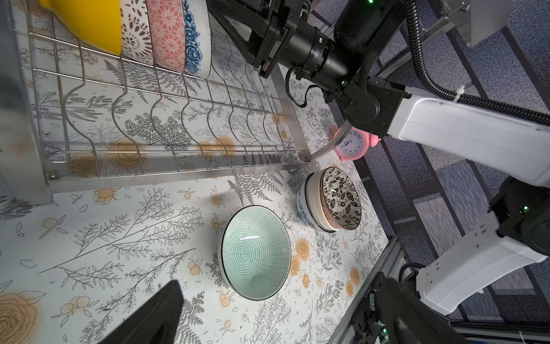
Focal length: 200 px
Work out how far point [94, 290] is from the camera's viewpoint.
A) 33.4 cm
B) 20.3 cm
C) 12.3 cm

B

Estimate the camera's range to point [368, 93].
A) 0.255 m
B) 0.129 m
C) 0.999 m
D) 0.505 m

A

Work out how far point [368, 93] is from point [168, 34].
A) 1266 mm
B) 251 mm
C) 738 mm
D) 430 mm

B

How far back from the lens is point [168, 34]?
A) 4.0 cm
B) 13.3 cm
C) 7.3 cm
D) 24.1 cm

D

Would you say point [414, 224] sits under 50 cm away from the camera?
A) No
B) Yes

A

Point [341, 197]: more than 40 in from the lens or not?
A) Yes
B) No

B

